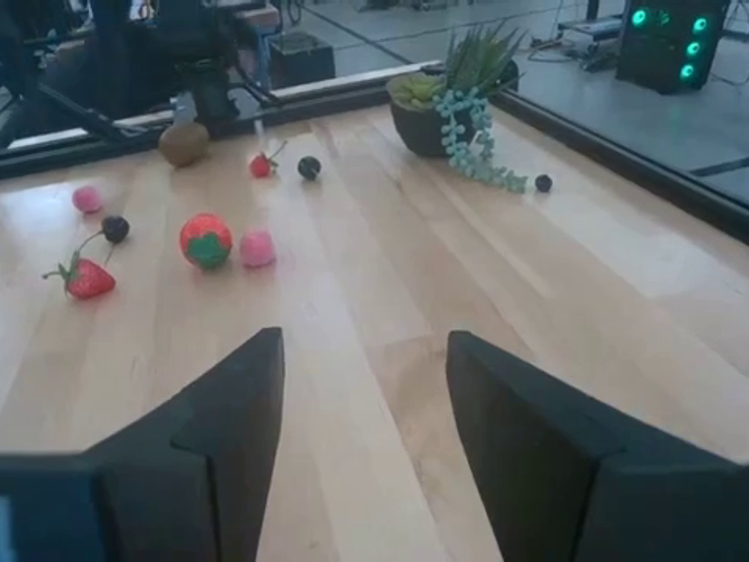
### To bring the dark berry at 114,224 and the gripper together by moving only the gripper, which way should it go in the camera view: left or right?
Left

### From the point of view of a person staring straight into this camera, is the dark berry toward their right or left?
Right

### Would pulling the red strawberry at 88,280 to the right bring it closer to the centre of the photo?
Yes

